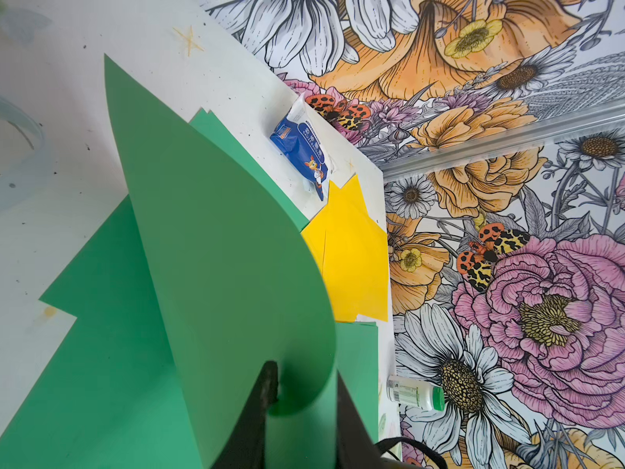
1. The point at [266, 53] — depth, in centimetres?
Estimated at 36.8 centimetres.
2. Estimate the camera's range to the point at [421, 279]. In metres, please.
About 0.712 metres from the camera.
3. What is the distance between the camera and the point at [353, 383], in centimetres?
Its depth is about 47.8 centimetres.
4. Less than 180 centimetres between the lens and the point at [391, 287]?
Yes.
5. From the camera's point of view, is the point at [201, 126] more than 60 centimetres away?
No.
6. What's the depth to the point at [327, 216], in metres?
That's 0.467 metres.
